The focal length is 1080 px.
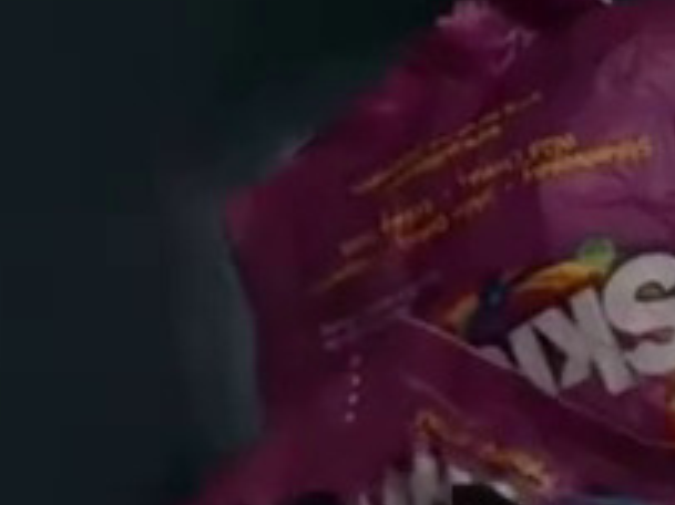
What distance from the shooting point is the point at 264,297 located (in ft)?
0.541

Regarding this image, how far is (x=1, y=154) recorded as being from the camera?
0.126m

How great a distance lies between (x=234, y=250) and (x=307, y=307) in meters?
0.018

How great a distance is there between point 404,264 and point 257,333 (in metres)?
0.028

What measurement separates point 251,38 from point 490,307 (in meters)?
0.059

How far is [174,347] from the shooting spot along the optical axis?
16.1 centimetres

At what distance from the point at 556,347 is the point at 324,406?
34mm

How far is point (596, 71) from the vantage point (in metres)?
0.148

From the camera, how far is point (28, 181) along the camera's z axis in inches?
5.16

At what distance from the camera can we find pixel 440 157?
0.157 metres

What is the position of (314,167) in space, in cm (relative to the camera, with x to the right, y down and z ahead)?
(-0.4, -1.3, 17.1)

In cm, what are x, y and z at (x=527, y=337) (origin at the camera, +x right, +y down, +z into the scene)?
(2.3, 1.1, 13.3)

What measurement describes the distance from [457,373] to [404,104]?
53 millimetres

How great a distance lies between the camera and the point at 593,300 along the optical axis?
0.131 m

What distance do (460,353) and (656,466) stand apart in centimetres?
2.7

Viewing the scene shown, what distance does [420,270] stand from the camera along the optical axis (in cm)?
14.8

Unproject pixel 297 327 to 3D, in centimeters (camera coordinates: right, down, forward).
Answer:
(-0.6, 1.1, 15.9)

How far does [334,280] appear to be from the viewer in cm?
15.8
